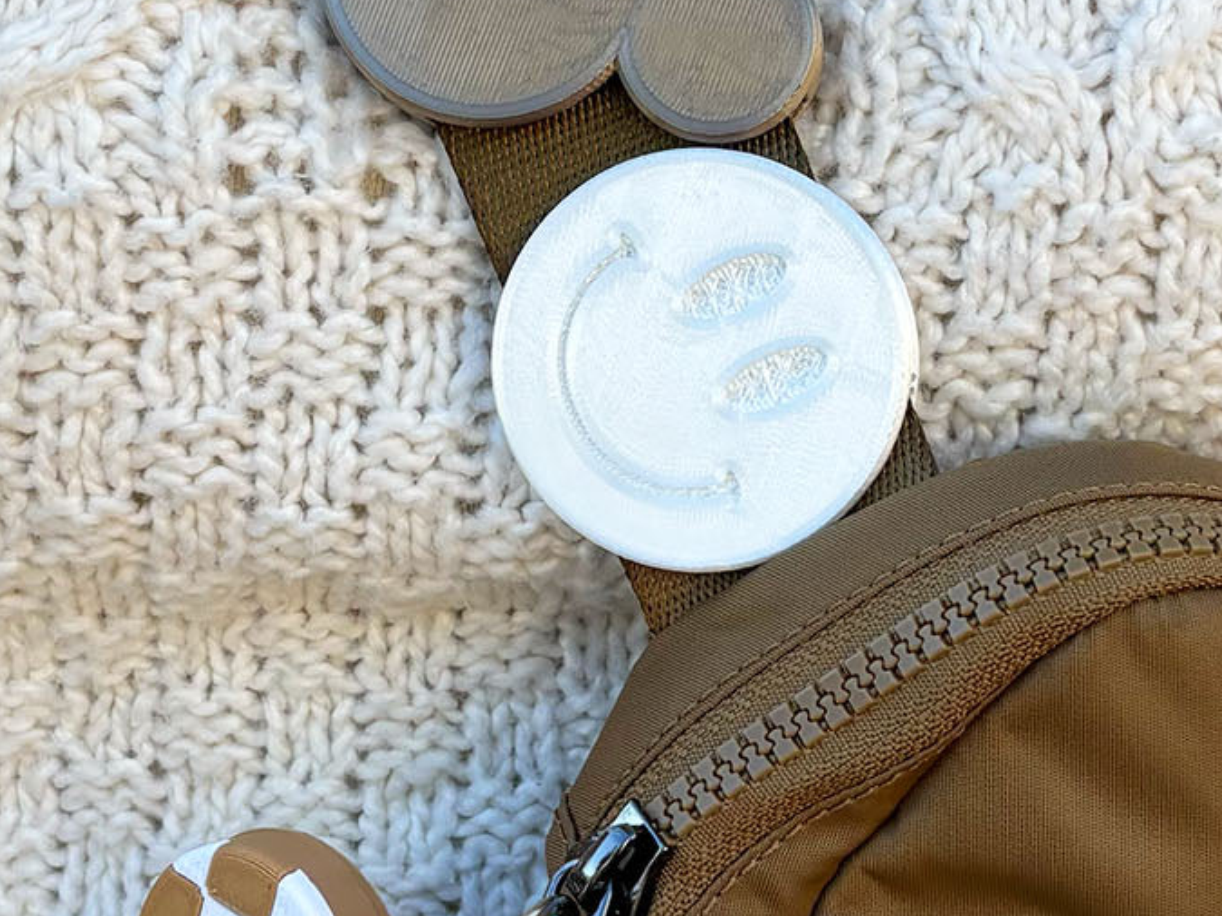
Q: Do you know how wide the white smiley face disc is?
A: 4.9 cm.
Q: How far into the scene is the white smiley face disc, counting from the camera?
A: 34.3 cm.
